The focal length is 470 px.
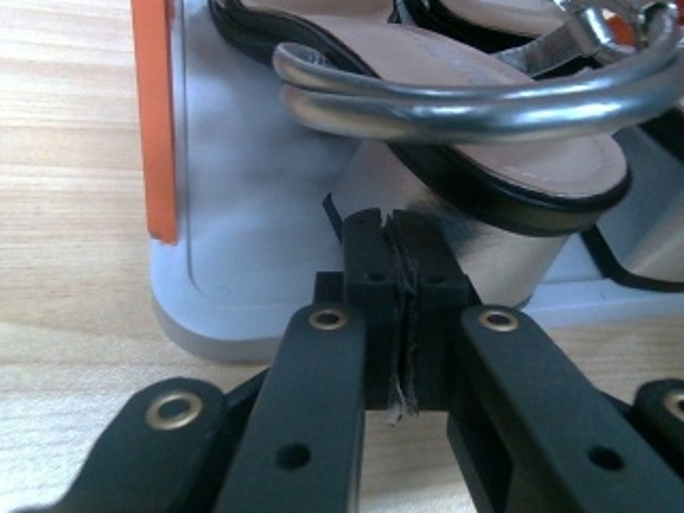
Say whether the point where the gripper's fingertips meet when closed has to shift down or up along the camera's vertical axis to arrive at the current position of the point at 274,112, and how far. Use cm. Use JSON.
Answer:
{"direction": "up", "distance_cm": 4.8}

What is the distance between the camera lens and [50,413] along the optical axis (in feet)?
0.343

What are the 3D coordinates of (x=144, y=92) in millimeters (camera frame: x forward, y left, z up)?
(109, 46, 38)

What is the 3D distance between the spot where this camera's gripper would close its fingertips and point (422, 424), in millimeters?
52

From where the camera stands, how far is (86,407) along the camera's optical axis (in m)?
0.107

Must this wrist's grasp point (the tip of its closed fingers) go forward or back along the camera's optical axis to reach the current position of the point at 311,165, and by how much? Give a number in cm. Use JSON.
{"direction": "forward", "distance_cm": 4.9}

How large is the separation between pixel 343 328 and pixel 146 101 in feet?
0.247

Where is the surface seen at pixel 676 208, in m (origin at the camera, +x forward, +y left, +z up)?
(0.131, -0.098, 0.014)

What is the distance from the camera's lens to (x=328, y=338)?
7.1cm

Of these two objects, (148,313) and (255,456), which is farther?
(148,313)

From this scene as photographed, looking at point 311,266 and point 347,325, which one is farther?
point 311,266

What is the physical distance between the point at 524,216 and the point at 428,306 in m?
0.026

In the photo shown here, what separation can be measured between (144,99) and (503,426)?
0.103m

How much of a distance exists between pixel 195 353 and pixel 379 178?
0.209 ft

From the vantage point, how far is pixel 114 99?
0.542ft

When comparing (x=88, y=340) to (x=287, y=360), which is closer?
(x=287, y=360)

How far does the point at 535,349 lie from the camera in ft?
0.222

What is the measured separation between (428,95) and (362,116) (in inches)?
0.48

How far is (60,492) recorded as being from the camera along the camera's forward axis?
0.318 feet

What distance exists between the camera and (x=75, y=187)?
14.1 centimetres

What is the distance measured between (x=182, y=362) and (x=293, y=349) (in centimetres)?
6.0

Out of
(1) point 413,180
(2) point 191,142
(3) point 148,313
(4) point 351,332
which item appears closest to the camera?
(4) point 351,332

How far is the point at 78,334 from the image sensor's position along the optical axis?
0.116 meters

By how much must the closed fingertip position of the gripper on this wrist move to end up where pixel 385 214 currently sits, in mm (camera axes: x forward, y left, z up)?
(7, -3, 6)

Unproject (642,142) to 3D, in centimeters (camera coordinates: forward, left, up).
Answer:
(13.0, -8.7, 3.3)

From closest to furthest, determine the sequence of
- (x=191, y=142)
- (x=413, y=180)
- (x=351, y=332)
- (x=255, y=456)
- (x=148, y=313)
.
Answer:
(x=255, y=456) → (x=351, y=332) → (x=413, y=180) → (x=148, y=313) → (x=191, y=142)

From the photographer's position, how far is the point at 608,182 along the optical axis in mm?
89
